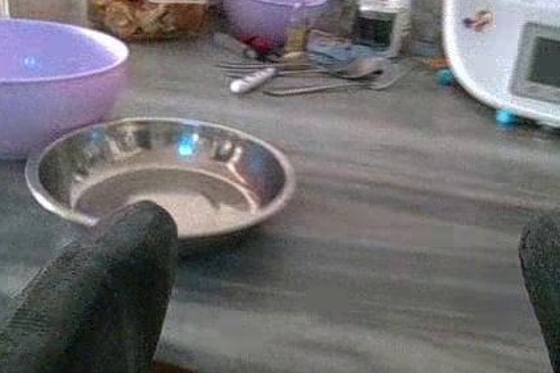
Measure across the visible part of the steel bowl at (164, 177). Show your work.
Actual size ≈ 13.6 cm
Opposite edges: (44, 149), (283, 205)
Size in the image = √((283 - 44)² + (205 - 149)²) = 245 px
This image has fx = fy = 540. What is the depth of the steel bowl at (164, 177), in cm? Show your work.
Distance = focal length · actual size / size in the image = 540 · 13.6 / 245 = 30.0 cm
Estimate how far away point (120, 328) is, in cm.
7.3
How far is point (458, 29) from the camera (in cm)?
55.2
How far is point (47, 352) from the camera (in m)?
0.058
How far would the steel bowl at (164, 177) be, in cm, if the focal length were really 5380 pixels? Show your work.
Distance = focal length · actual size / size in the image = 5380 · 13.6 / 245 = 298.6 cm
